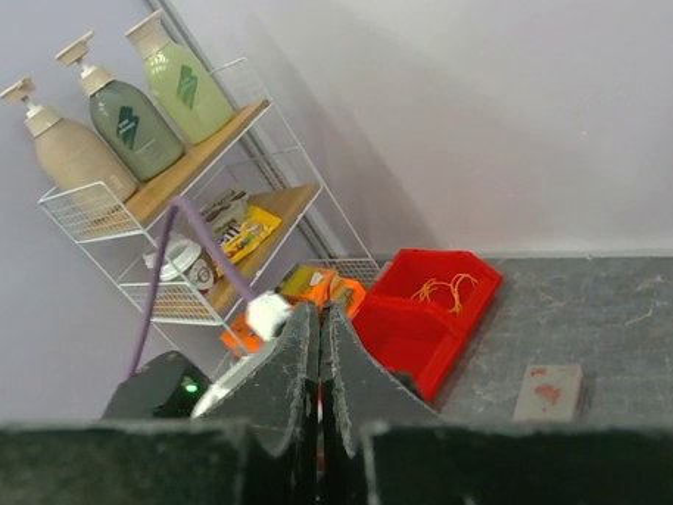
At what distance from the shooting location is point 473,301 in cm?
86.9

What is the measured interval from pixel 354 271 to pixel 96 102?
585 mm

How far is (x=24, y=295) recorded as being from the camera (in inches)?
32.14

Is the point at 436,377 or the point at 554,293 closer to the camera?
the point at 436,377

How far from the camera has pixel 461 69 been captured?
2.641 ft

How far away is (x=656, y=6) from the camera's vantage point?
62.8 cm

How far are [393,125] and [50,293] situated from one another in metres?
0.591

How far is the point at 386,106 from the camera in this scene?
92.0 cm

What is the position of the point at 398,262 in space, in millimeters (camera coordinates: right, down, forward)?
(105, 17, 982)

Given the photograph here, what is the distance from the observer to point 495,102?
0.813m

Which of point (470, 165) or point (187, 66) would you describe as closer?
point (187, 66)

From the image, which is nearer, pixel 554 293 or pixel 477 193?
pixel 554 293

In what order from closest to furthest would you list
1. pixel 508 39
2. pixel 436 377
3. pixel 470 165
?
pixel 508 39
pixel 436 377
pixel 470 165

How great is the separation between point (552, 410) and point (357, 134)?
1.792ft

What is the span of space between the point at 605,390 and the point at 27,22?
36.52 inches

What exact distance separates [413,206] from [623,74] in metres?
0.431

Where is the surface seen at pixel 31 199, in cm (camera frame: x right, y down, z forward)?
(-44.1, -7.7, 82.0)

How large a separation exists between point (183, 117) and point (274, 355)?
789 mm

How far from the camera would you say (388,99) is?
35.67 inches

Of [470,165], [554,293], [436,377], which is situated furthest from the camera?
[470,165]

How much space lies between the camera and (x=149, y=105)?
81.8 cm

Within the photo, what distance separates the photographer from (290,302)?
39.56 inches

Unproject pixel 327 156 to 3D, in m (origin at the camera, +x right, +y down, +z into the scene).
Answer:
(-0.017, -0.178, 1.072)
